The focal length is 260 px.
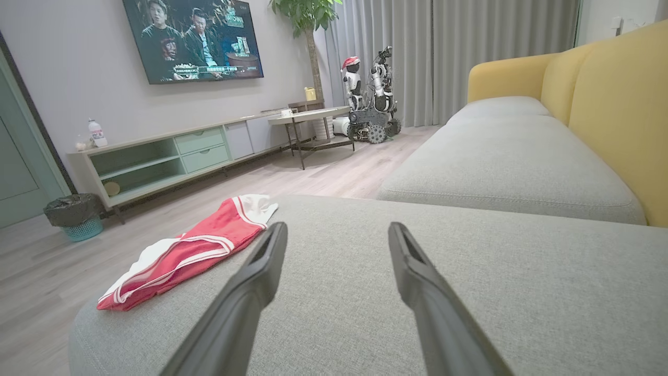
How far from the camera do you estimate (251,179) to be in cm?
228.4

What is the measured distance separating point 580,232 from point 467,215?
0.461 ft

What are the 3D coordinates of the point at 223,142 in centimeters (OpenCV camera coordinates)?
(-97.6, -58.4, 225.0)

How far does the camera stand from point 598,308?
0.707 ft

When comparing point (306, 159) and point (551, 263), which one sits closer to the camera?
point (551, 263)

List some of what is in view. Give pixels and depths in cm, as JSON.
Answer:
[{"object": "yellow backrest", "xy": [616, 104], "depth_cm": 68.5}]

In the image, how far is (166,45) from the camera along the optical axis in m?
1.99

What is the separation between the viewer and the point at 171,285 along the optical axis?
36.0 cm

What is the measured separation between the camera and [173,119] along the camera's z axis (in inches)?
85.01

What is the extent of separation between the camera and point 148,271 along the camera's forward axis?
375 mm

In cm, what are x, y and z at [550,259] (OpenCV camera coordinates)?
(24.1, 5.6, 28.1)

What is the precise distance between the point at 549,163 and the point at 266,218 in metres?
0.68

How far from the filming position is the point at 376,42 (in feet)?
11.50

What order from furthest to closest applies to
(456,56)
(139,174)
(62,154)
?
(456,56)
(139,174)
(62,154)

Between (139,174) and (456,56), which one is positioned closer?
(139,174)

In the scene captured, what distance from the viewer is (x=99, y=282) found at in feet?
3.60

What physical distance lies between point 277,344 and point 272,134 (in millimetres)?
2667

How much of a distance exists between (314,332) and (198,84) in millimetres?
2694
